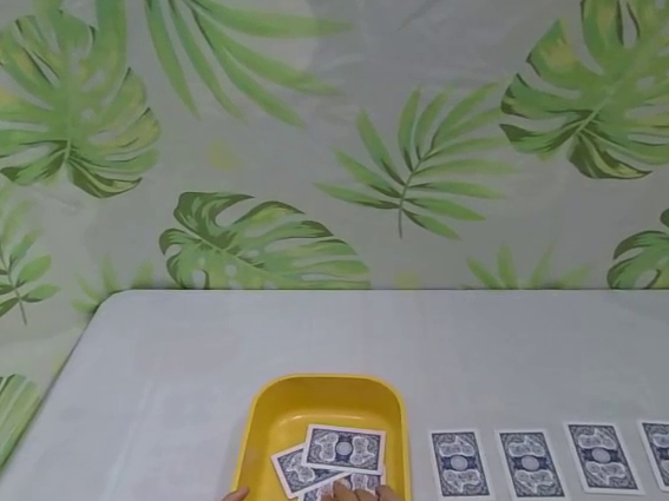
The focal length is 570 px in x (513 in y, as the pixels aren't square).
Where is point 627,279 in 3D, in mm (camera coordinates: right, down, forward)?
(395, 42, 800)

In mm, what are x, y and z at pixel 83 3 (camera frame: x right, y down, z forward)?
(-255, -279, 552)

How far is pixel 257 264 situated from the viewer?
0.816m

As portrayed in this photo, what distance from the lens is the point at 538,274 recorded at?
80.4cm

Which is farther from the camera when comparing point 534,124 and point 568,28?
point 534,124

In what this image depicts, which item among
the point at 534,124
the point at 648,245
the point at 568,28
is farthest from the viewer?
the point at 648,245

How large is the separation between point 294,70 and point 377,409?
417 millimetres

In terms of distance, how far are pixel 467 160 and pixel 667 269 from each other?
1.108 ft

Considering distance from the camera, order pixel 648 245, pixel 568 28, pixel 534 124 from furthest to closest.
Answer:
pixel 648 245 > pixel 534 124 > pixel 568 28

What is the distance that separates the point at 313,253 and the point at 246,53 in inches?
12.64

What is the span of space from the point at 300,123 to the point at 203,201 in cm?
19.8

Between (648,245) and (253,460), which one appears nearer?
(253,460)

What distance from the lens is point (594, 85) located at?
2.025 feet

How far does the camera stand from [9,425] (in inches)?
24.96

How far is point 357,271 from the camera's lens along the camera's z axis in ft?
2.701

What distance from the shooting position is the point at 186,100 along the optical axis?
651 mm

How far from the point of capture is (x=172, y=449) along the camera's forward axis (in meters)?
0.637

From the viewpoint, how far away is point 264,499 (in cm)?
58.8

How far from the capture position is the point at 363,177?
2.267 feet

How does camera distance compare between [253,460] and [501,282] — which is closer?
[253,460]

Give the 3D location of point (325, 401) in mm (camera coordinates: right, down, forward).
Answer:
(-11, 181, 632)

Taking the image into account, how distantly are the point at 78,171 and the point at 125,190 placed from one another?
0.215 ft

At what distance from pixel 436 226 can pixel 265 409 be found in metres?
0.330
